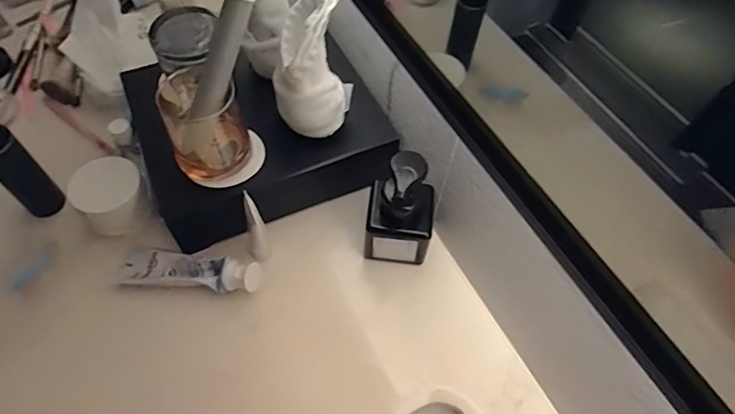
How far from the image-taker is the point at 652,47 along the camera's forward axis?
2.10 m

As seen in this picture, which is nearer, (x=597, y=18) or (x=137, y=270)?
(x=137, y=270)

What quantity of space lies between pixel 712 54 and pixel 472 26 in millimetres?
1977

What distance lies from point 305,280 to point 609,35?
2.10m

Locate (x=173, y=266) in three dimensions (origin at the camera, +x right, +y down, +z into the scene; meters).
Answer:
(-0.204, 0.062, 0.504)

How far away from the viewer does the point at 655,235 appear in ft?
1.82

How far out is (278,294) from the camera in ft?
1.67

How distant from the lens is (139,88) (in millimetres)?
564

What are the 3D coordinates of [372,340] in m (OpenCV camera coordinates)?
(0.005, 0.144, 0.516)

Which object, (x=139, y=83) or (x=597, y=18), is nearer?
(x=139, y=83)

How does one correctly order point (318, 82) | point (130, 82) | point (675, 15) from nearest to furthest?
point (318, 82)
point (130, 82)
point (675, 15)

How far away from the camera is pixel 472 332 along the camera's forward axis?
1.649 ft

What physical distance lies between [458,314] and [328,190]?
20.0 centimetres

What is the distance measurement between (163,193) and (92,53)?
238 millimetres

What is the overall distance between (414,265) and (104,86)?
0.45 m

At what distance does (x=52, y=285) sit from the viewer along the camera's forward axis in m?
0.50

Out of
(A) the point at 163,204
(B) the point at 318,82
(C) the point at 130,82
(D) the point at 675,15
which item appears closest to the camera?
(B) the point at 318,82

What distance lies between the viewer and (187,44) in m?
0.56

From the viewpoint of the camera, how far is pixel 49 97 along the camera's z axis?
634 mm

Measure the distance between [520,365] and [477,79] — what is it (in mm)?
394

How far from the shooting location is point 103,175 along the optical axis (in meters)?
0.51

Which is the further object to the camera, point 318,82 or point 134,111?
point 134,111

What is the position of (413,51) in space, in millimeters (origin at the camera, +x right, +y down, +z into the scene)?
(22, -72, 222)
